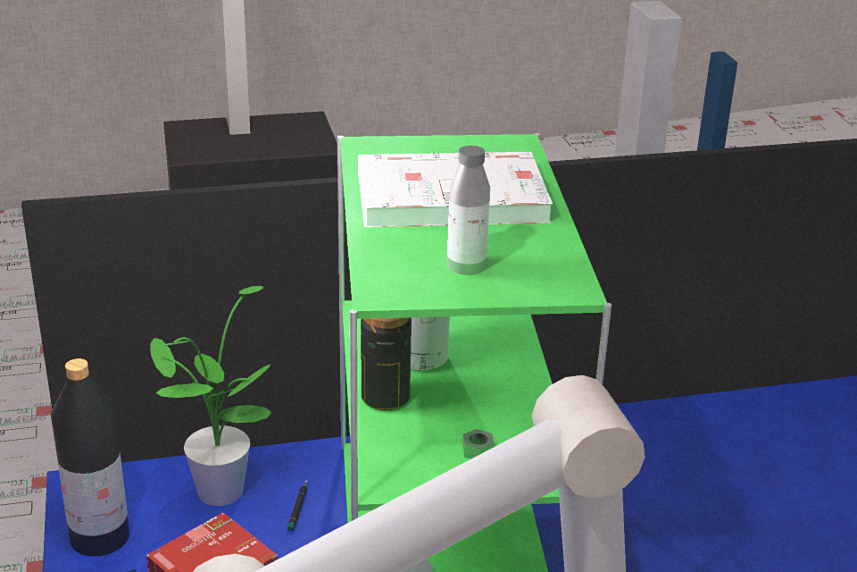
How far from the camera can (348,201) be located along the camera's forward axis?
164.8cm

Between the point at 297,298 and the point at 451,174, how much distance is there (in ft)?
2.461

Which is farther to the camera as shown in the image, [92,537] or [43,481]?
[43,481]

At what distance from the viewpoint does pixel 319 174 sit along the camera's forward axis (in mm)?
2968

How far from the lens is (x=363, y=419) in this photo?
1700 millimetres

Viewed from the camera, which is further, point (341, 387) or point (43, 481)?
point (43, 481)

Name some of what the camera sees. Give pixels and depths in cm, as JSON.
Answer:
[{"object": "bottle", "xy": [469, 214], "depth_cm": 144.6}, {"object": "pen", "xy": [297, 507], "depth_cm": 196.3}]

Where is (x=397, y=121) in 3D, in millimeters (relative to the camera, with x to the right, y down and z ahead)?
(-122, -651, 4986)

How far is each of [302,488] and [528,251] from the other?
670 millimetres

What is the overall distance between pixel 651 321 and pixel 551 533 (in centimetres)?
73.6

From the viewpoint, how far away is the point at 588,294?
1.454 metres

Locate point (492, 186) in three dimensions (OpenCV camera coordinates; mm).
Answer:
(83, -129, 1634)

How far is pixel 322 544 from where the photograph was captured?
49.36 inches

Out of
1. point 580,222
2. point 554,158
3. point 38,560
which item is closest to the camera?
point 580,222

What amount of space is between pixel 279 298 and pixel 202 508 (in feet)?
1.610

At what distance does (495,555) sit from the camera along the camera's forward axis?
187.9 cm

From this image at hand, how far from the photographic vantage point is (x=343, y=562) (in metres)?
1.240

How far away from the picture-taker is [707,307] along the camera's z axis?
257.0 centimetres
